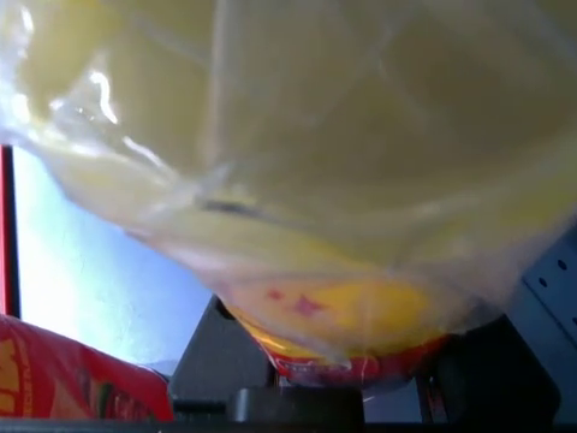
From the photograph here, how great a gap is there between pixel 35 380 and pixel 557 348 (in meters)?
0.230

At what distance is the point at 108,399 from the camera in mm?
161

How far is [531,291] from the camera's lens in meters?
0.209

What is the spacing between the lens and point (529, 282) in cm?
21.1

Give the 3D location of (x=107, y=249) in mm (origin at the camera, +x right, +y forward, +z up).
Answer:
(-119, 265, -22)

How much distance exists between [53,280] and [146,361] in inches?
3.42

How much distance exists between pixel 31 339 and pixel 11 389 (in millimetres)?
21

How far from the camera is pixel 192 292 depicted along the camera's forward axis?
0.800 feet

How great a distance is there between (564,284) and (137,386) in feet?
0.698

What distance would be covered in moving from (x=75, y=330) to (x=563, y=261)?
0.899ft

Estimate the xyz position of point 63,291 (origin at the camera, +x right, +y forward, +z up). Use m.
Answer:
(-0.143, 0.254, -0.048)

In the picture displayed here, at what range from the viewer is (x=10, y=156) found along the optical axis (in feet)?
1.040

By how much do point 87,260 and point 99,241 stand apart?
0.015 metres

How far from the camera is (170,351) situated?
0.750ft

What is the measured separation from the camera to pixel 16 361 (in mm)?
125

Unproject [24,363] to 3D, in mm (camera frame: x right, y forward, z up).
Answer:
(-84, 128, -47)

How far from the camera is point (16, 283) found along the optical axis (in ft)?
0.863

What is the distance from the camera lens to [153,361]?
228 mm
